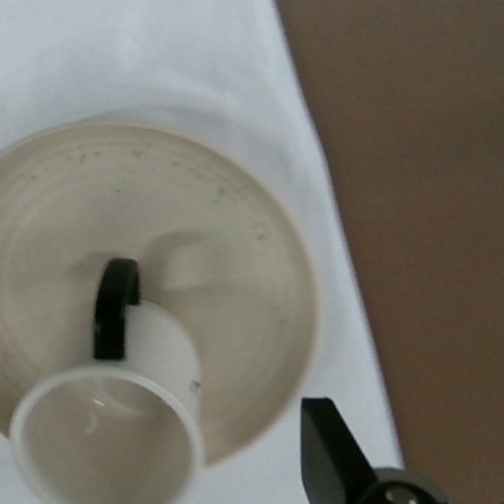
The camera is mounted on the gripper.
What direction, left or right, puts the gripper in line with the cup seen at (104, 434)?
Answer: Left
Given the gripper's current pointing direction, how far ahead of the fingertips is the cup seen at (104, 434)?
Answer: 188 mm
